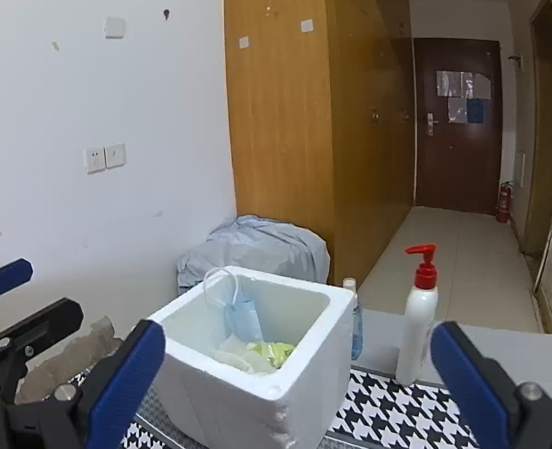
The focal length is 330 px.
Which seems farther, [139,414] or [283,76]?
[283,76]

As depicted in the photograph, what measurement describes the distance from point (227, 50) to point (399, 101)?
170.9 cm

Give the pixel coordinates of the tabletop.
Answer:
(507, 345)

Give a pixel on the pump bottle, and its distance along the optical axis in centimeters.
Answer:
(420,324), 34.7 centimeters

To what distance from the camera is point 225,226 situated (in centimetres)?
173.2

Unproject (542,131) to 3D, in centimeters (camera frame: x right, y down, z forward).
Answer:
(206.9, -75.3, 181.4)

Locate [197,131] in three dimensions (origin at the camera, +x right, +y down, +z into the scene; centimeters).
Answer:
(-38.1, -44.9, 148.6)

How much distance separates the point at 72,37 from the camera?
856mm

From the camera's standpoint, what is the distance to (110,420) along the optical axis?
0.222 feet

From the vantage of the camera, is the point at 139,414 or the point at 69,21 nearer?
the point at 139,414

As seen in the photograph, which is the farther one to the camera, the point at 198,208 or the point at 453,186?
the point at 453,186

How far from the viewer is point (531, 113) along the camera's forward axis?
2.016 meters

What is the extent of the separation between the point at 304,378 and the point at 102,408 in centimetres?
20.1

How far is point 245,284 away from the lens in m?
0.405

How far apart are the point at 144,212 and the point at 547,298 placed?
223.0cm

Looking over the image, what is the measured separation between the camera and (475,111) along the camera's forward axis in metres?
2.933

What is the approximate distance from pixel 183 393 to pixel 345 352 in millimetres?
182

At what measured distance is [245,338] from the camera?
1.256 ft

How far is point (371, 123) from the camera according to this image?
1.897m
